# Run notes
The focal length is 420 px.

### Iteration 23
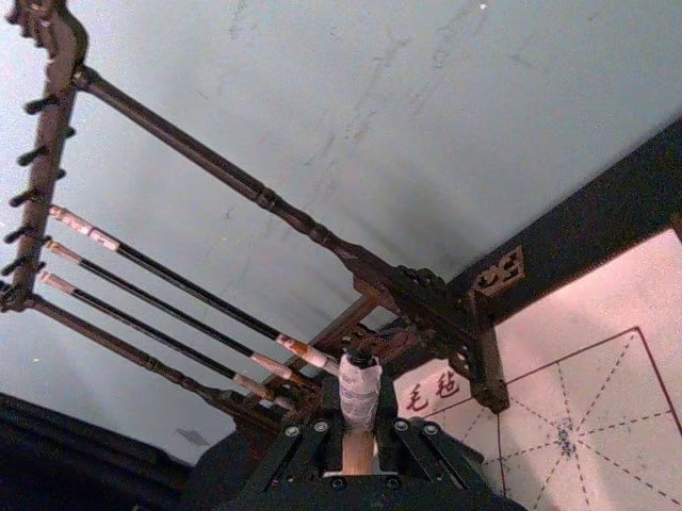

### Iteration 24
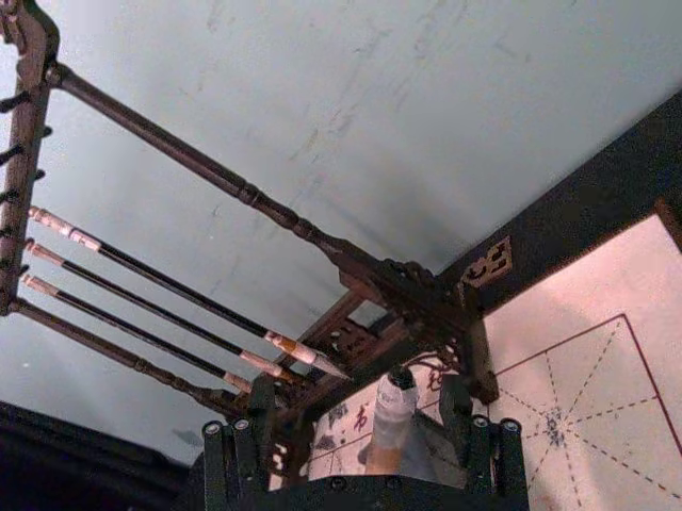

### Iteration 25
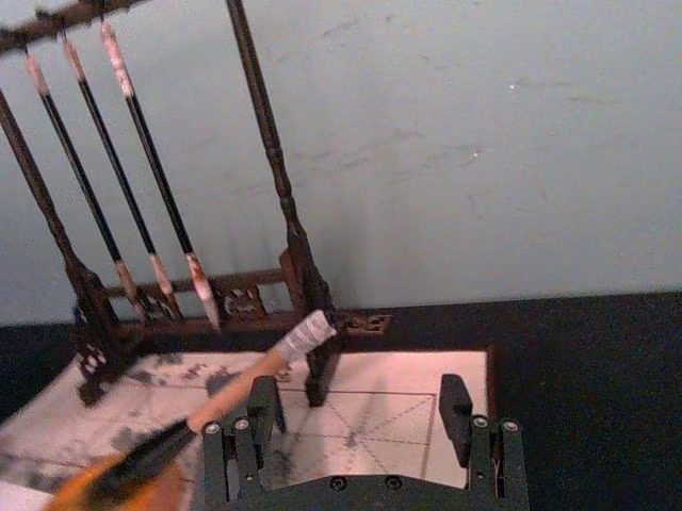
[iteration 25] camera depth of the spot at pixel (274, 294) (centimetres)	51.5
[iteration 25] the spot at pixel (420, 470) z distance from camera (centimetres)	27.0
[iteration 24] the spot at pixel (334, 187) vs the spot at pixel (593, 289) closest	spot at pixel (593, 289)
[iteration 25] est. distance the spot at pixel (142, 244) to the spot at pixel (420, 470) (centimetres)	44.3
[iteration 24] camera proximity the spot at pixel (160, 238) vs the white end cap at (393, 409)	white end cap at (393, 409)
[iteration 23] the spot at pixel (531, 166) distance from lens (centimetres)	33.4
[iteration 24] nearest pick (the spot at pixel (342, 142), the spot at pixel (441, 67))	spot at pixel (441, 67)
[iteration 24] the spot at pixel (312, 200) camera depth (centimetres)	39.4
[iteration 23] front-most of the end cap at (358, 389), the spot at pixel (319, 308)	end cap at (358, 389)
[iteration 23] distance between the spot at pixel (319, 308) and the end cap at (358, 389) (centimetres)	36.1
